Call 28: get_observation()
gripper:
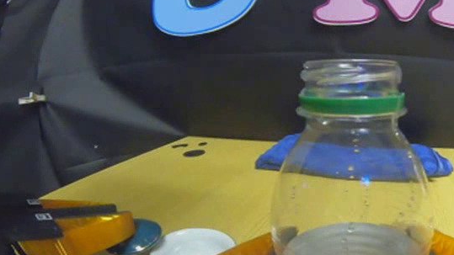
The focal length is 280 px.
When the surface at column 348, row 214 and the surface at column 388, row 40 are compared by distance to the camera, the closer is the surface at column 348, row 214.
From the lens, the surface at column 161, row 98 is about 0.81 m away.
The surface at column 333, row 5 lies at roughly 0.53 m from the camera.
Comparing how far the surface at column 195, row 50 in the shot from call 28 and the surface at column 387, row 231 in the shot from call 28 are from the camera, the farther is the surface at column 195, row 50 in the shot from call 28.
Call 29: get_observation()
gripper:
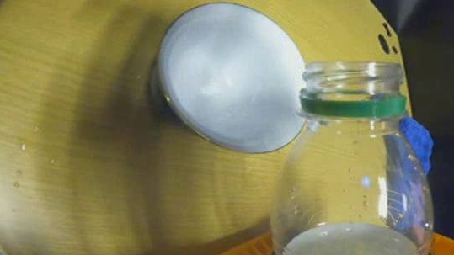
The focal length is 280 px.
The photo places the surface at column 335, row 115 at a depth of 0.08 m.
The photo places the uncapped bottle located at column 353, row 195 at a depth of 0.08 m.
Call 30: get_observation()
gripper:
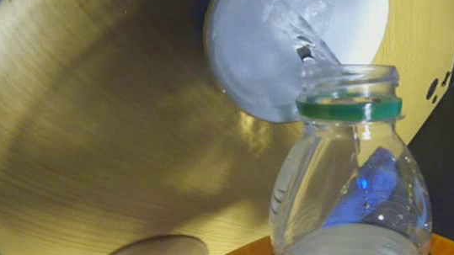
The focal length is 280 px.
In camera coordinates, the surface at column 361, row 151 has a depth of 0.08 m.
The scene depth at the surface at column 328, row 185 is 0.08 m.
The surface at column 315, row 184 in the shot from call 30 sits 0.09 m from the camera.
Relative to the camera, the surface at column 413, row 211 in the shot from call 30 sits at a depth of 0.07 m.
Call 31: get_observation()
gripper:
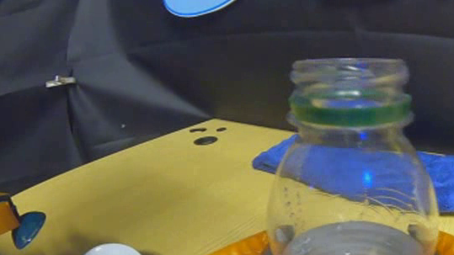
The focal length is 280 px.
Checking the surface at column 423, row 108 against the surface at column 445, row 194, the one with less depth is the surface at column 445, row 194.
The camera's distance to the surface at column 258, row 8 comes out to 0.43 m.
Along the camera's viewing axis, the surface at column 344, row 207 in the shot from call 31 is 0.08 m out.
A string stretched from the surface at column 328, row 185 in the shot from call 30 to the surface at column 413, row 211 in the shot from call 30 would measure 0.03 m.
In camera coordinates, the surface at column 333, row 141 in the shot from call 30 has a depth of 0.08 m.
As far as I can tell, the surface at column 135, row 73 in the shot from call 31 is 0.79 m from the camera.
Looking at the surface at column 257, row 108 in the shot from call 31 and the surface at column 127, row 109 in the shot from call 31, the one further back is the surface at column 127, row 109 in the shot from call 31.
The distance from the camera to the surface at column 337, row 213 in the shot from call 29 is 0.08 m.
